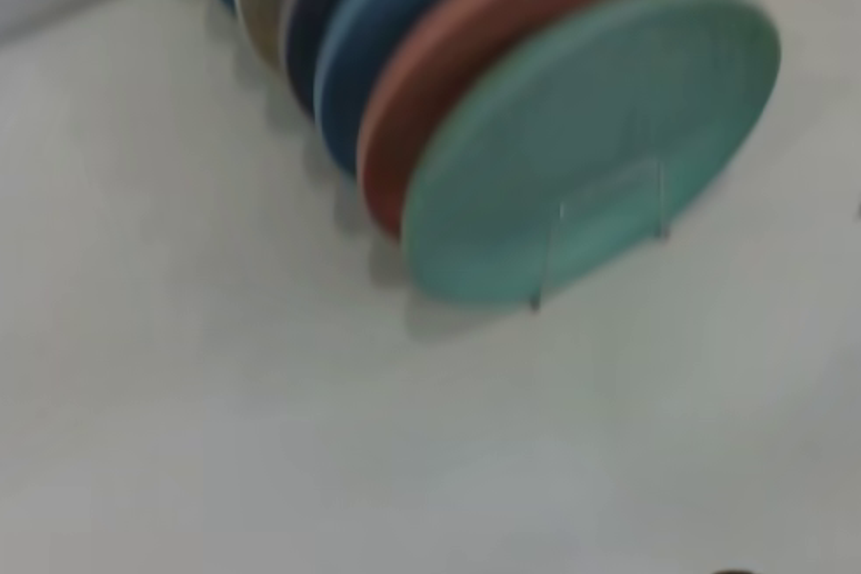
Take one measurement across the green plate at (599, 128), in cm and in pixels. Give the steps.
Physical span ≈ 19.6 cm
Edge pixels: (404, 243), (776, 33)
Span in pixels = √((776 − 404)² + (243 − 33)²) = 427 px
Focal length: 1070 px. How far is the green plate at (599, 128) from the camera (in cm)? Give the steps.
Depth = focal length × physical span ÷ span in pixels = 1070 × 19.6 ÷ 427 = 49.1 cm
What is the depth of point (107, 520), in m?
0.545
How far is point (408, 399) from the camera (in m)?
0.564
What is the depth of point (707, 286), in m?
0.583
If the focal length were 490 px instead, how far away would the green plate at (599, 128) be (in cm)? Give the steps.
Depth = focal length × physical span ÷ span in pixels = 490 × 19.6 ÷ 427 = 22.5 cm
